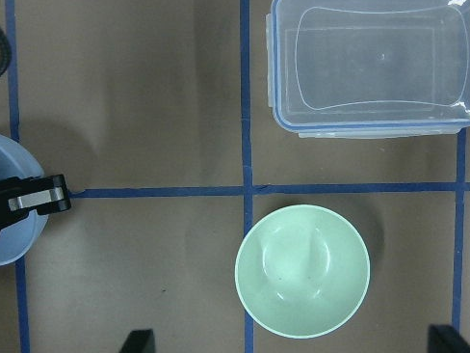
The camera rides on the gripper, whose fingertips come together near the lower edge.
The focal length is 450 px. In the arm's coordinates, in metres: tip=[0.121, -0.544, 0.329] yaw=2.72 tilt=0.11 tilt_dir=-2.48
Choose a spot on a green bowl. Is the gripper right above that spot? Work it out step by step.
Green bowl: pixel (301, 271)
Spot straight below the gripper: (254, 230)
Gap right in the image ≈ 0.051 m
Gap up in the image ≈ -0.053 m
Image right, in the arm's axes = (cos(yaw), sin(yaw)) = (cos(2.72), sin(2.72)) = (-0.912, 0.409)
Image up, in the arm's axes = (-sin(yaw), cos(yaw)) = (-0.409, -0.912)
Move = gap right × image right + gap up × image up = 0.051 × (-0.912, 0.409) + (-0.053) × (-0.409, -0.912) = (-0.025, 0.069) m
New position = tip + move = (0.121, -0.544) + (-0.025, 0.069) = (0.096, -0.475) m
Distance to move = √((-0.025)² + 0.069²) = 0.073 m
Lined up (within 0.02 m)? 0.073 ≥ 0.02, so no
